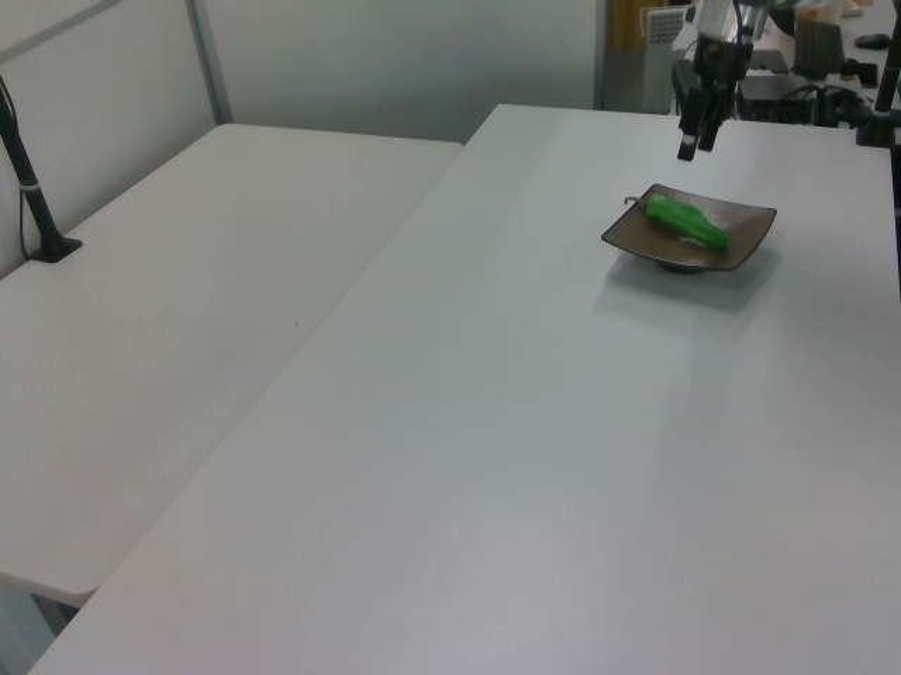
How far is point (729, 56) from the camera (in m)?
1.163
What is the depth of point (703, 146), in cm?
129.8
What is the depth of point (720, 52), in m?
1.164
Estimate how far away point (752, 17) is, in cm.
113.5
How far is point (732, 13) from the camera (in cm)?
113.4
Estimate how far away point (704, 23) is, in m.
1.164
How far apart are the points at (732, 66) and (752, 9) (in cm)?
7.6
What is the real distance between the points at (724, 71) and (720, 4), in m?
0.086
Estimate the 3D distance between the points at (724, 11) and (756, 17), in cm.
4.3
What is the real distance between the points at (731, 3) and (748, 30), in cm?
4.1
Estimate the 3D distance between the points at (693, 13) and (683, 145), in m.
0.189
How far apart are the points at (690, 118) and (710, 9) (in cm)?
14.4
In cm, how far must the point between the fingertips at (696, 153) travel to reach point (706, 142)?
4.4
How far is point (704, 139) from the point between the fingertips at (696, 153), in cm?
4.6
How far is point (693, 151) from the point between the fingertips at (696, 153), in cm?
5.2
